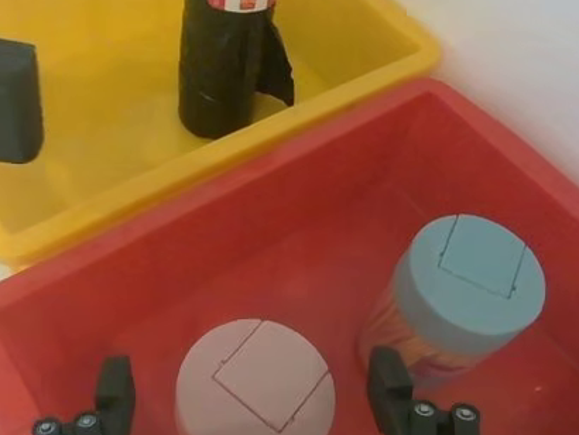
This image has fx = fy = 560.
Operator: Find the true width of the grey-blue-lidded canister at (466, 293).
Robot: The grey-blue-lidded canister at (466, 293): about 4.5 centimetres.
